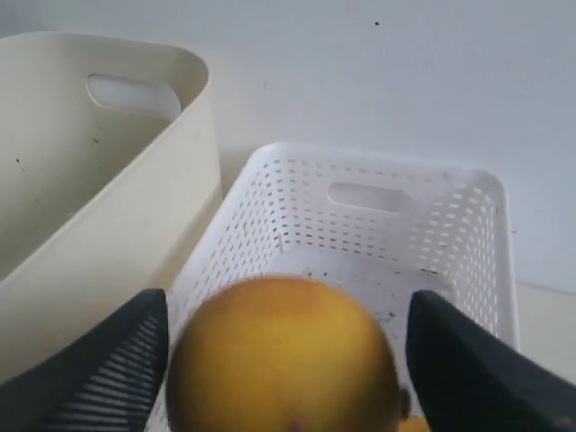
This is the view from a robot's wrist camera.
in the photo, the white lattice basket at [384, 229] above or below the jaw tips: above
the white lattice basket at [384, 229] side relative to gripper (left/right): right
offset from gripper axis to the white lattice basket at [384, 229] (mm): 65 to the right, 47 down
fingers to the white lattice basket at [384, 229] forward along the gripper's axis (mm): 165
